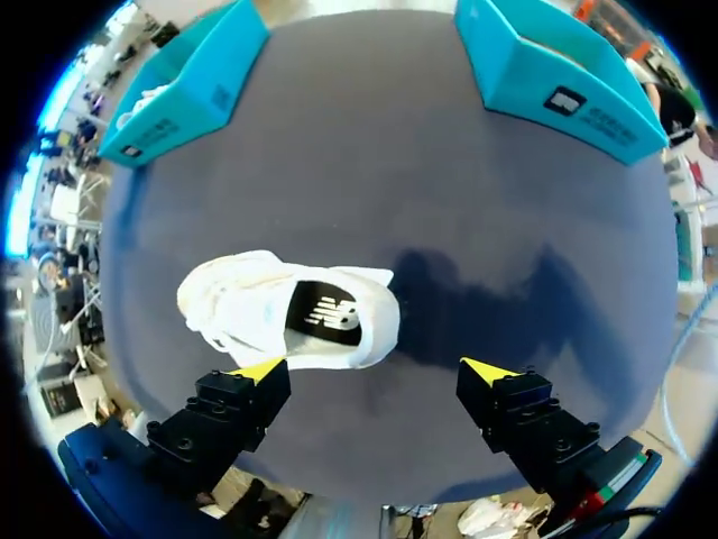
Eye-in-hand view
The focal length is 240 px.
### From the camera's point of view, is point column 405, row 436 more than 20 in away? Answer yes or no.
no

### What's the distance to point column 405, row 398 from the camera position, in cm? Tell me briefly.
Point column 405, row 398 has a depth from the camera of 26.4 cm.

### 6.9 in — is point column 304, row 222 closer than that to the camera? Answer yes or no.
no

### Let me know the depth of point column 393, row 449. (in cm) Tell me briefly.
The depth of point column 393, row 449 is 26.6 cm.

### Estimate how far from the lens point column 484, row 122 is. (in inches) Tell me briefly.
The z-distance from the camera to point column 484, row 122 is 9.8 in.

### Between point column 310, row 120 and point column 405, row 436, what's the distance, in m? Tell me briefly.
Point column 310, row 120 and point column 405, row 436 are 0.450 m apart.

